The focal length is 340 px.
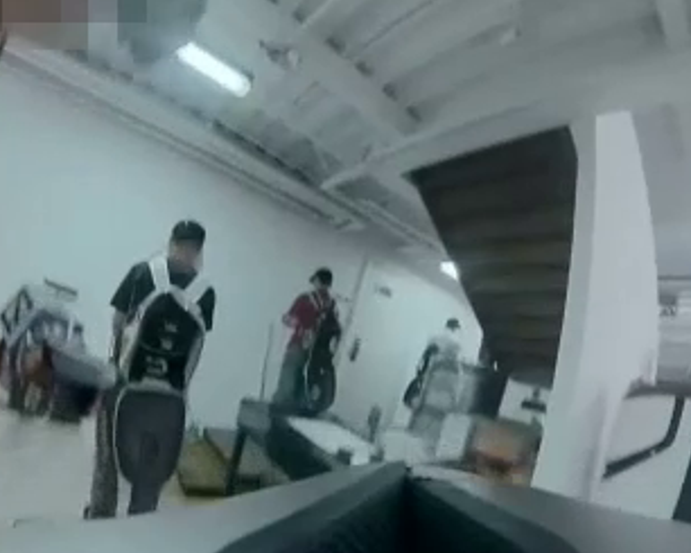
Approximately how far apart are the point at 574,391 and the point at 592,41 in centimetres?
162.5

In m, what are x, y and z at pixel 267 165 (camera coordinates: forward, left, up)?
(2.930, 0.687, 0.957)

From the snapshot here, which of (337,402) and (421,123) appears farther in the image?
(337,402)

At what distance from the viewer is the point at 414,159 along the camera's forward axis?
229.0 cm

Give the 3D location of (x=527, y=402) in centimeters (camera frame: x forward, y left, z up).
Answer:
(174.1, -105.7, -75.0)

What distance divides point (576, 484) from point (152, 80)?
3.910 m

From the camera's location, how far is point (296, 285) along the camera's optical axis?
3.568 metres

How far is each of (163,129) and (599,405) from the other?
11.945 feet

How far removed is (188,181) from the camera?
298.9 cm

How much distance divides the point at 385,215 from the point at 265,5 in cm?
207.2

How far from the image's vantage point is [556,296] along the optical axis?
234.8 centimetres

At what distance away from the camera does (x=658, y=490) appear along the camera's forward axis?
2.565 feet

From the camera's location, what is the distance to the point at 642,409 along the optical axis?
3.204 ft

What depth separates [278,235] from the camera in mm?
3478

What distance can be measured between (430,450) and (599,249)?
1.516m

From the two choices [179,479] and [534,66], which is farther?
[179,479]

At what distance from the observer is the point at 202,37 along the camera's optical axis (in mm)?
1995

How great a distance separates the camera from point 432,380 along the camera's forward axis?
2.507 m

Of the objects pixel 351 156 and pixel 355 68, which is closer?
pixel 355 68

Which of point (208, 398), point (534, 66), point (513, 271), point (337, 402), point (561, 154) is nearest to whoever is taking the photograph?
point (534, 66)

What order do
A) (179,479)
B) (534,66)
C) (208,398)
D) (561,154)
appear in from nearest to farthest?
(534,66)
(561,154)
(179,479)
(208,398)

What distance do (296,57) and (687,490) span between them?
252.9 centimetres

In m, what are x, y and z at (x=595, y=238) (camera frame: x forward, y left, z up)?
(1.193, -1.036, 0.177)
